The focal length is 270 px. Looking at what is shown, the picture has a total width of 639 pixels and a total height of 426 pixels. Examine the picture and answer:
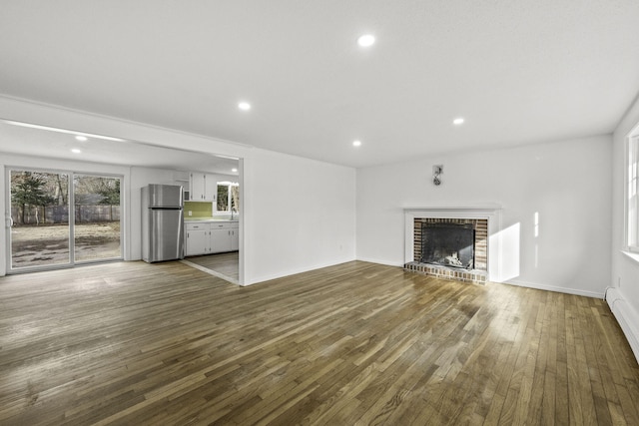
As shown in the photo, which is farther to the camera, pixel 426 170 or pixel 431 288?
pixel 426 170

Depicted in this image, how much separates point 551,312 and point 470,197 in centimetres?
226

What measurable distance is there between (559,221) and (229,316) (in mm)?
4917

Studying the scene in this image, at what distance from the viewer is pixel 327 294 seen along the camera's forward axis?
396cm

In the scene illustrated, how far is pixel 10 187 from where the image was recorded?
527cm

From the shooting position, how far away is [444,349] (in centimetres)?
241

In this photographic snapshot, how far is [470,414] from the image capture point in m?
1.66

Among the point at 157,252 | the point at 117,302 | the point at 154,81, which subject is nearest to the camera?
the point at 154,81

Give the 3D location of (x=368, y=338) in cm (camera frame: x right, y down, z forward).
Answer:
(48, 121, 261)

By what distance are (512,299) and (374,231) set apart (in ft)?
9.87

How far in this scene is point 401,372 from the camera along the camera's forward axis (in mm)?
2080

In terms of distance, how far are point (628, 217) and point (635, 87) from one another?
1.50 m

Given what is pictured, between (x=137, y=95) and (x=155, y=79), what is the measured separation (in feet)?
1.50

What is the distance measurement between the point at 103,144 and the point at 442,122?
5156 millimetres

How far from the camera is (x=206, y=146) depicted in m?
4.03

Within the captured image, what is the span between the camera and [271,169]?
4926 millimetres

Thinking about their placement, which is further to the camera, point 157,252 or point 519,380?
point 157,252

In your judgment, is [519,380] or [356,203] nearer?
[519,380]

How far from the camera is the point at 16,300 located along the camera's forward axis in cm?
372

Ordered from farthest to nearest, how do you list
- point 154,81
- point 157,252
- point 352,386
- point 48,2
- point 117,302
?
1. point 157,252
2. point 117,302
3. point 154,81
4. point 352,386
5. point 48,2

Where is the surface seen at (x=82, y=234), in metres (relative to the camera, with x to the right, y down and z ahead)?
(-5.39, 0.50, 6.16)

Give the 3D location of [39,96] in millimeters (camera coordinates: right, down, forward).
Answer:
(-2640, -1101, 2551)

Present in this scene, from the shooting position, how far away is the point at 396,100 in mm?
2660
